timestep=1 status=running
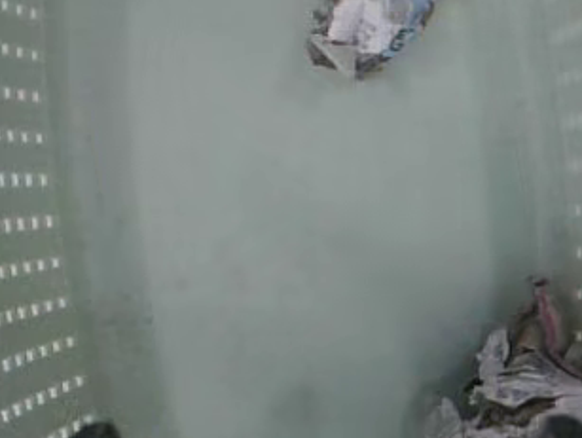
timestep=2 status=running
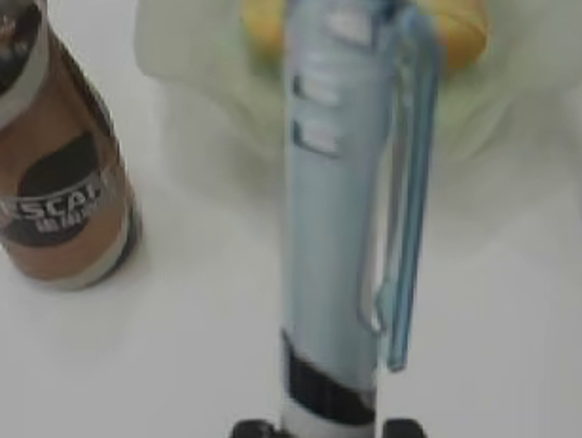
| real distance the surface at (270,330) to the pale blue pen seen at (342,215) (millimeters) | 304 |
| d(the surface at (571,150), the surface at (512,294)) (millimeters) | 90 |
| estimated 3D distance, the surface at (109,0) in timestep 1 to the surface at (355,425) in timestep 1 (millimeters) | 128 |
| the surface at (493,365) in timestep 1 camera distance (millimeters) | 229 |
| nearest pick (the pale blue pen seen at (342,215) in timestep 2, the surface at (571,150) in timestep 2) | pale blue pen seen at (342,215) in timestep 2 |
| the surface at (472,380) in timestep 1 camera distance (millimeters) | 237 |
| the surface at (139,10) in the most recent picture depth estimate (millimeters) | 436 |
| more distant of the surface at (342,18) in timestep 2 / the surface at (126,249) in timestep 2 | surface at (126,249) in timestep 2 |
